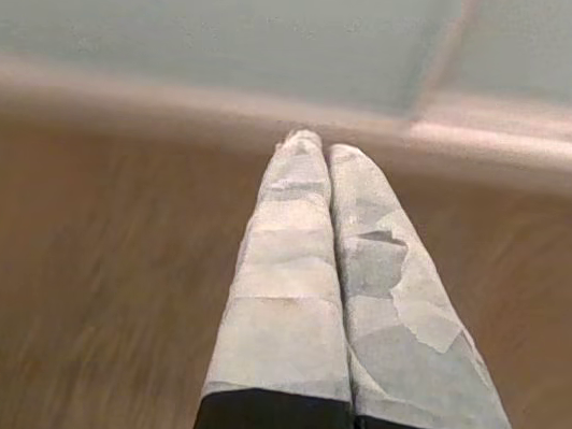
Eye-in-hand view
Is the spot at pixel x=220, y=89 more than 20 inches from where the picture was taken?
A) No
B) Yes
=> B)
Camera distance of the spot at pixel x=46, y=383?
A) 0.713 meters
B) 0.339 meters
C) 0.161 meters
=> A)
